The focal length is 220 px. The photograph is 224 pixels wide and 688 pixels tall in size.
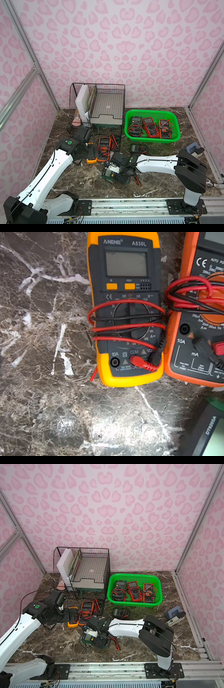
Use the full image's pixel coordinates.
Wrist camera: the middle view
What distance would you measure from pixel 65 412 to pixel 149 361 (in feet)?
0.392

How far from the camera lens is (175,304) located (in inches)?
8.30

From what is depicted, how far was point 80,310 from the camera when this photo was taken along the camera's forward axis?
0.254 meters

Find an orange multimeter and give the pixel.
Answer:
(221, 284)

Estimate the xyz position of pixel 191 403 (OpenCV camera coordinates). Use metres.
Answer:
(0.095, 0.066, 0.255)

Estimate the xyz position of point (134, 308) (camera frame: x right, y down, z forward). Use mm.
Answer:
(22, -30, 206)

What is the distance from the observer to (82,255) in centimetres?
25.0

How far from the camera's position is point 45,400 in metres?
0.263

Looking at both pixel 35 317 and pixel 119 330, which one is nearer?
pixel 119 330

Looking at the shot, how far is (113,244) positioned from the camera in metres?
0.208

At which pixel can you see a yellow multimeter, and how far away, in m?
(124, 304), 0.209 m

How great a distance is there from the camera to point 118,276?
210mm

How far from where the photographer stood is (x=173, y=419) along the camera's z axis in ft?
0.843

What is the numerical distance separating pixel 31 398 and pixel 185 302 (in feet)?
0.633

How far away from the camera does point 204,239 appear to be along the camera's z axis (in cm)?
20.1

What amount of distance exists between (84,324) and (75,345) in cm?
2.5
